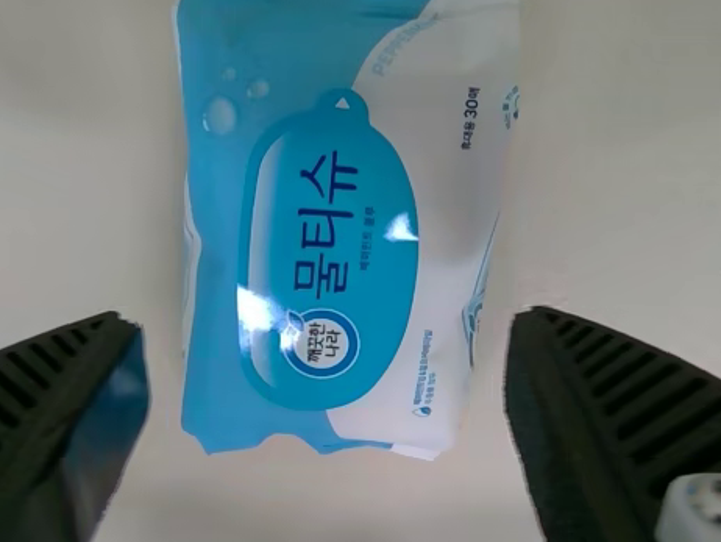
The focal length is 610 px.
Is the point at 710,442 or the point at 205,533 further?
the point at 205,533

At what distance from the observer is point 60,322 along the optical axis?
20.6 cm

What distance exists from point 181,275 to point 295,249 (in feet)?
0.238

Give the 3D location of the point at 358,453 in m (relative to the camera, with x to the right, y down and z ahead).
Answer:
(-0.001, 0.067, 0.223)

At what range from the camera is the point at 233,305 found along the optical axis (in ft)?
0.496

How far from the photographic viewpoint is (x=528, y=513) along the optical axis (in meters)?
0.231

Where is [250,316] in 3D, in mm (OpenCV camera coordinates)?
(-27, 11, 150)

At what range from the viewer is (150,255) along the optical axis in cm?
19.9

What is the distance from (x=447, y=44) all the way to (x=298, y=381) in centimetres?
8.9

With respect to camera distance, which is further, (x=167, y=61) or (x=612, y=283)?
(x=612, y=283)

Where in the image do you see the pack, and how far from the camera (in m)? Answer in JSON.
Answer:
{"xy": [447, 267], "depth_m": 0.149}

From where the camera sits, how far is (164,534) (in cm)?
23.4

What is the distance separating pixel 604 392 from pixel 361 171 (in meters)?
0.072

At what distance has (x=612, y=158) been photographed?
189 millimetres

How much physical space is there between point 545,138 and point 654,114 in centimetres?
3.4

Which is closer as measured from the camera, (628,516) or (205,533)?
(628,516)

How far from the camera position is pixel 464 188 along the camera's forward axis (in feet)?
0.472

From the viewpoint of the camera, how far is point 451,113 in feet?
0.454
